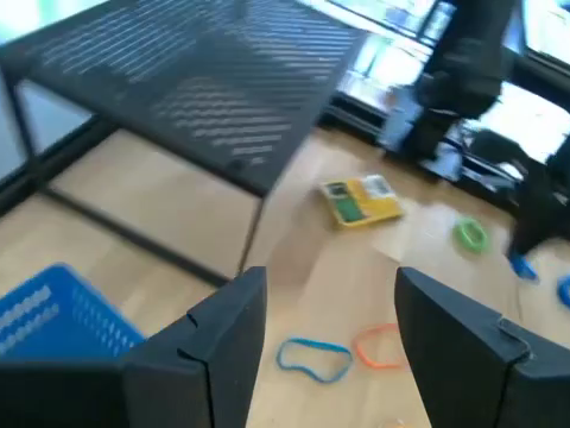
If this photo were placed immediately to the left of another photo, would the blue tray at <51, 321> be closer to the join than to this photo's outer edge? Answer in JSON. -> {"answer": "no"}
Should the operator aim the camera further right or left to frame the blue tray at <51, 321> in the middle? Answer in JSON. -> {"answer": "left"}
